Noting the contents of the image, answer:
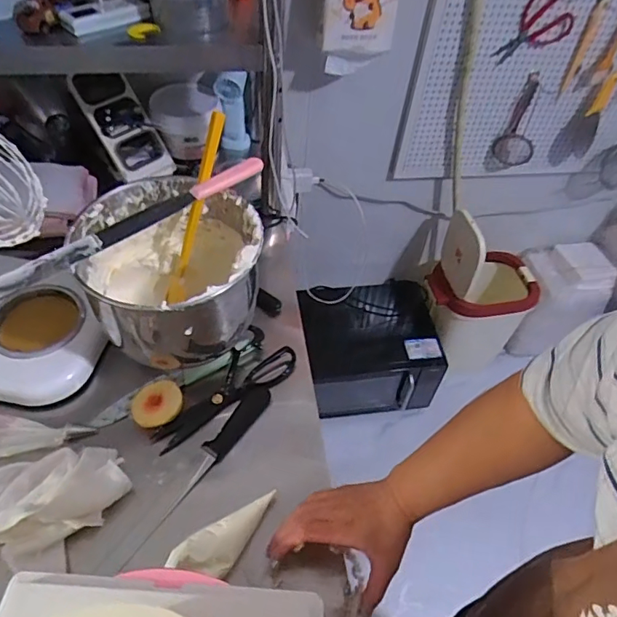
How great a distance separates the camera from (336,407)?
1409mm

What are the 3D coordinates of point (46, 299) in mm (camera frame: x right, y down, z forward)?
(-391, -14, 751)

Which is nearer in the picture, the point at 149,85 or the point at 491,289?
the point at 149,85

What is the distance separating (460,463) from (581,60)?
3.139 ft

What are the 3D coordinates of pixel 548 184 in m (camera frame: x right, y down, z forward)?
(0.614, -0.318, 1.290)

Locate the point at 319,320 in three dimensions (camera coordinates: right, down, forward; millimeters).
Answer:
(30, 32, 1330)

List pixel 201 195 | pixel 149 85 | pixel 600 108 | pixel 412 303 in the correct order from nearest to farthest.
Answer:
pixel 201 195, pixel 149 85, pixel 600 108, pixel 412 303

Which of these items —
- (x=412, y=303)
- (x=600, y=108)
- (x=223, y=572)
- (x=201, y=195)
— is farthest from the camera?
(x=412, y=303)

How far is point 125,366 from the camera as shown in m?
0.737

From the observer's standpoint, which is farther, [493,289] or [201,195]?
[493,289]

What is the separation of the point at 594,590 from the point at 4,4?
93.0cm

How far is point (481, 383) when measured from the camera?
5.406 feet

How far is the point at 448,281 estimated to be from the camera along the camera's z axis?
1318mm

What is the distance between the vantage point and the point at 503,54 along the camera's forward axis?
101.7cm

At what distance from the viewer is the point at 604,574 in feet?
0.882

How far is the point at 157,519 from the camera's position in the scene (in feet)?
1.972

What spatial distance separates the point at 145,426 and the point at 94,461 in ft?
0.241

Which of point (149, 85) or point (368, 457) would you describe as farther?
point (368, 457)

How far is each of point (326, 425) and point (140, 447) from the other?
85.1 cm

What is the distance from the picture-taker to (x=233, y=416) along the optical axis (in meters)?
0.680

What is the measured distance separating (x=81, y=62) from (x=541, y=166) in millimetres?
1026

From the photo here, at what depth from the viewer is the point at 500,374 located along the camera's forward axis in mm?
1636

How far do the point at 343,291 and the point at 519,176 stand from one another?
549mm
